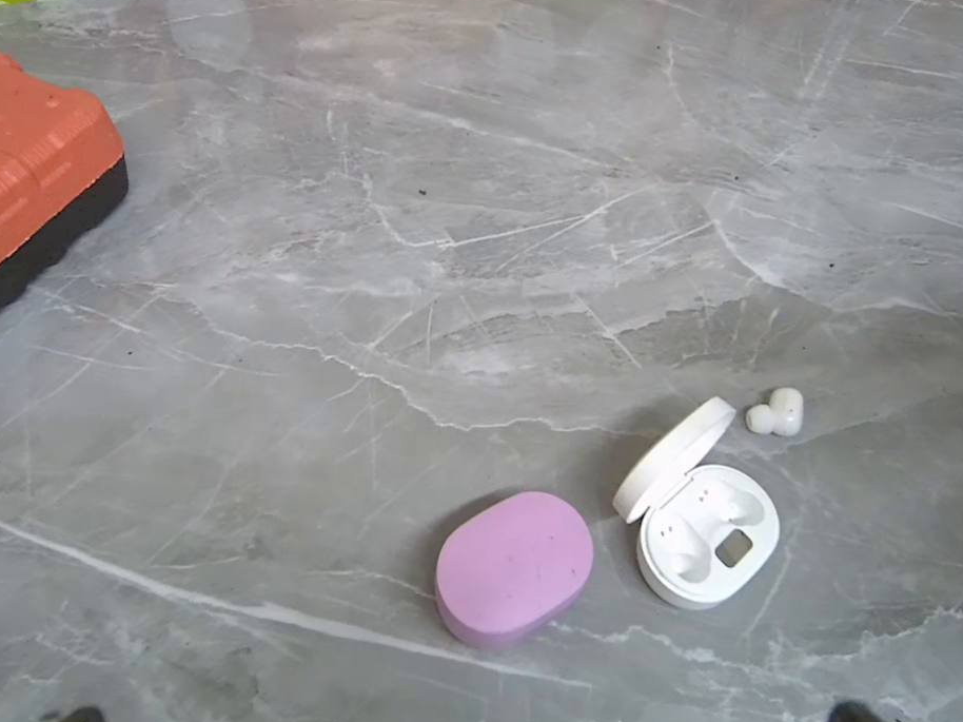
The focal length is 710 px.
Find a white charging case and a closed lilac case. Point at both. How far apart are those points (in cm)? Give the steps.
White charging case: at (710, 538), depth ~ 26.7 cm
Closed lilac case: at (512, 562), depth ~ 24.9 cm
Gap across the image ~ 7.6 cm
Depth gap = 26.7 - 24.9 = 1.8 cm
Straight-line distance = sqrt(gap across the image**2 + depth gap**2) = sqrt(7.6**2 + 1.8**2) = 7.8 cm
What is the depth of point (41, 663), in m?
0.245
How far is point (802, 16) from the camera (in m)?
0.540
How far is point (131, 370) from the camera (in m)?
0.317
